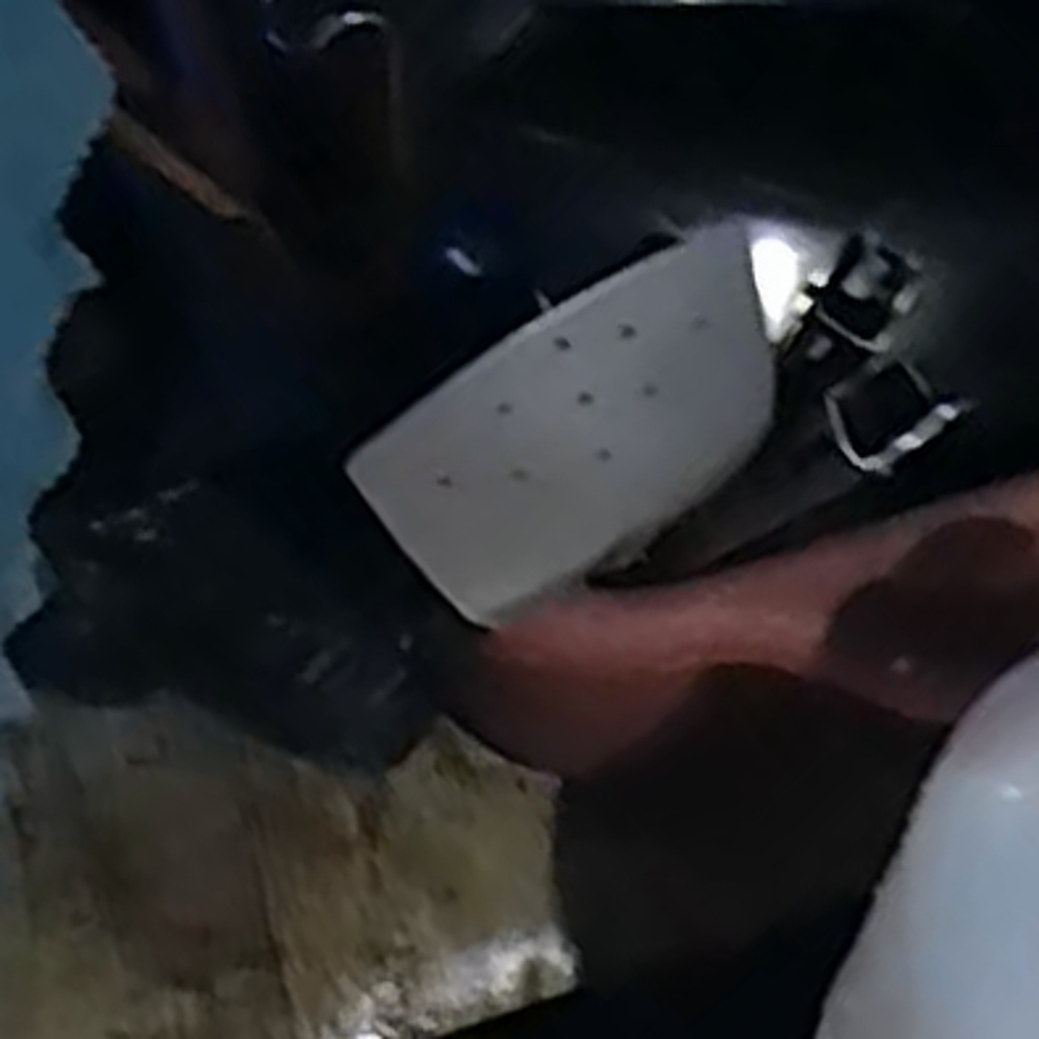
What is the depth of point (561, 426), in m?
0.338
